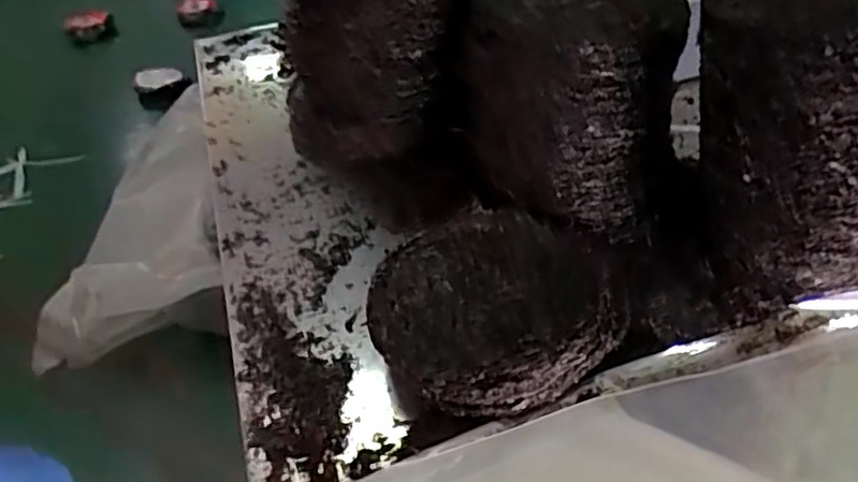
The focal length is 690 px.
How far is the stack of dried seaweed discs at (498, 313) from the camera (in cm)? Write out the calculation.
Edge pixels: (367, 313), (629, 313)
Actual span ≈ 23.3 cm
Apparent span = 629 − 367 = 262 px
Depth = focal length × actual span ÷ apparent span = 690 × 23.3 ÷ 262 = 61.4 cm
